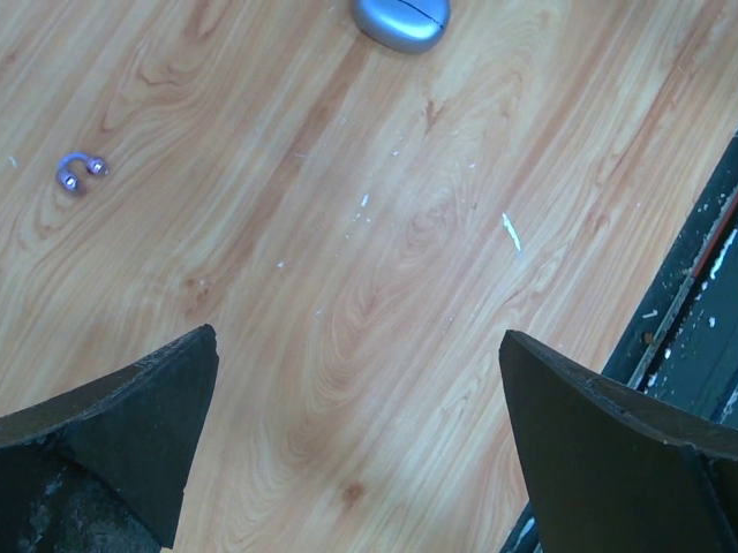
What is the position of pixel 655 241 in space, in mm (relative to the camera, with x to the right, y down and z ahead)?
(211, -26, 368)

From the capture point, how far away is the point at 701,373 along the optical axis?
1.228ft

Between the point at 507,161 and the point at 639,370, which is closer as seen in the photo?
the point at 507,161

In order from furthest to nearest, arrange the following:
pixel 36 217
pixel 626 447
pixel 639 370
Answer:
pixel 639 370
pixel 36 217
pixel 626 447

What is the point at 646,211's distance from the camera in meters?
0.367

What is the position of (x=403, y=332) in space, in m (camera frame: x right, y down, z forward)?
(0.023, 0.038, 0.340)

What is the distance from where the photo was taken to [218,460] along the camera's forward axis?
1.057 ft

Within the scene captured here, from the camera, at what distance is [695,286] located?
0.378 m

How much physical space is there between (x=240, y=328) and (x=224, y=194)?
0.088 metres

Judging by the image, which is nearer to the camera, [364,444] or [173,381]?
[173,381]

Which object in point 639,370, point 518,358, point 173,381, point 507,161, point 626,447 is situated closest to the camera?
point 626,447

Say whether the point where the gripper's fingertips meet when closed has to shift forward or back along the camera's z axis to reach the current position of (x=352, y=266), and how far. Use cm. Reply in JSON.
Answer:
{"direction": "forward", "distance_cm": 18.5}

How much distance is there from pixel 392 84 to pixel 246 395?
0.229 m

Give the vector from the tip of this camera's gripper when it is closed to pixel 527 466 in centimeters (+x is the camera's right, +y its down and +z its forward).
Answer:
(4.3, 2.9, -2.4)

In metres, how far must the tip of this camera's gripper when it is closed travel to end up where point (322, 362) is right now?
0.189

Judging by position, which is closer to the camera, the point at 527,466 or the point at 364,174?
the point at 527,466

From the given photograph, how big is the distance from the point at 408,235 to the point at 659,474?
0.274m

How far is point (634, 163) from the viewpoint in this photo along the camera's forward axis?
365 mm

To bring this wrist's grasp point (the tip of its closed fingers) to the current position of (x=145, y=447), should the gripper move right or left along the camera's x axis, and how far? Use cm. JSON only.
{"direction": "left", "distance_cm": 4.1}

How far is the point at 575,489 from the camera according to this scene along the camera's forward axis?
0.098 metres

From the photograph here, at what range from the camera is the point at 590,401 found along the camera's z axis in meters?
0.093

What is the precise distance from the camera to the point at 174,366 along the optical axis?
114mm

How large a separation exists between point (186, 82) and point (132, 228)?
0.327ft

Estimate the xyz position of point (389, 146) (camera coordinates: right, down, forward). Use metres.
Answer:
(0.013, -0.087, 0.337)

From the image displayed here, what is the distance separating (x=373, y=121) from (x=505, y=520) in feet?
0.964

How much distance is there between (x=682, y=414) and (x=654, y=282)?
12.67 inches

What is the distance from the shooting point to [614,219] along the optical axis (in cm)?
36.3
